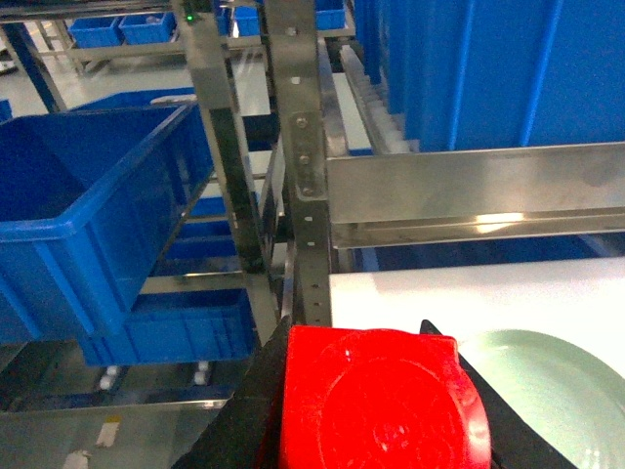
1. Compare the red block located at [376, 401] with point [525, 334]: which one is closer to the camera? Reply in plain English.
The red block located at [376, 401] is closer to the camera.
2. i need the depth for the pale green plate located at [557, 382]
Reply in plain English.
About 35.9 cm from the camera.
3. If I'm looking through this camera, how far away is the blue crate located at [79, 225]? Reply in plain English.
Approximately 39.5 cm.
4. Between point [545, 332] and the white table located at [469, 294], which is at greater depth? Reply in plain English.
I'd go with the white table located at [469, 294].
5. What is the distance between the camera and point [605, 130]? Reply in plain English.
Looks like 34.4 cm.
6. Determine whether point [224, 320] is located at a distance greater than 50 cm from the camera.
Yes
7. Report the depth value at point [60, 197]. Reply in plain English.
81.5 cm.
